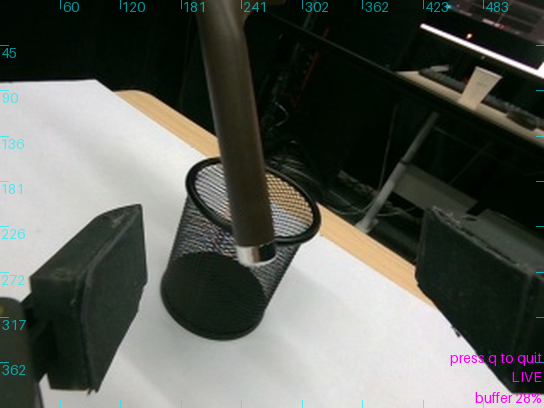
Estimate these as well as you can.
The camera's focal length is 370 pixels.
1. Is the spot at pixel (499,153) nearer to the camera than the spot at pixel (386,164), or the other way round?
the spot at pixel (499,153)
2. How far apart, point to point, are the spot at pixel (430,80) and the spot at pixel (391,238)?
around 2.6 feet
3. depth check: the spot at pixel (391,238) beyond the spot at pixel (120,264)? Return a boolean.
true
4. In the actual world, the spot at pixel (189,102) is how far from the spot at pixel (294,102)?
around 2.4 feet
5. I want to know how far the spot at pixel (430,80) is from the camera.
around 4.3 feet
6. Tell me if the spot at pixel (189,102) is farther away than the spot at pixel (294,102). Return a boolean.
false
